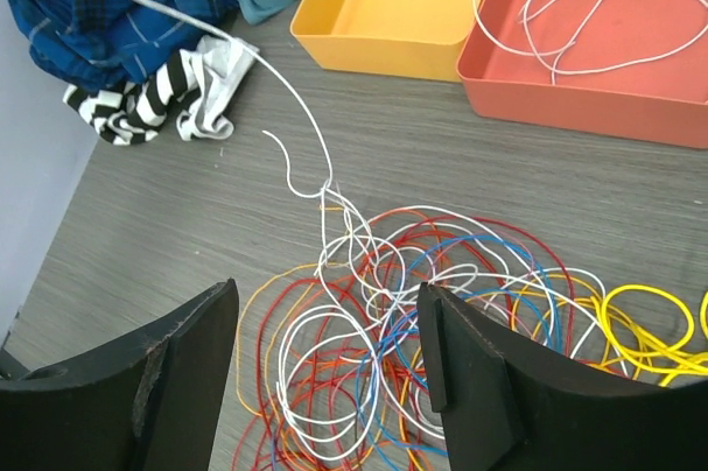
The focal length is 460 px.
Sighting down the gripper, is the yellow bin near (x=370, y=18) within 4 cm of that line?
No
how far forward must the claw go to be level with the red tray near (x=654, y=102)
16.4 cm
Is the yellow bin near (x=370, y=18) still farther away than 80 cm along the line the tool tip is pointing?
No
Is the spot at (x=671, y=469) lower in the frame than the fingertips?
Yes
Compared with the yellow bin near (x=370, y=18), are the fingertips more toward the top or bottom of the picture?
Bottom
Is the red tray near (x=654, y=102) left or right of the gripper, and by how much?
19.8 cm to the right
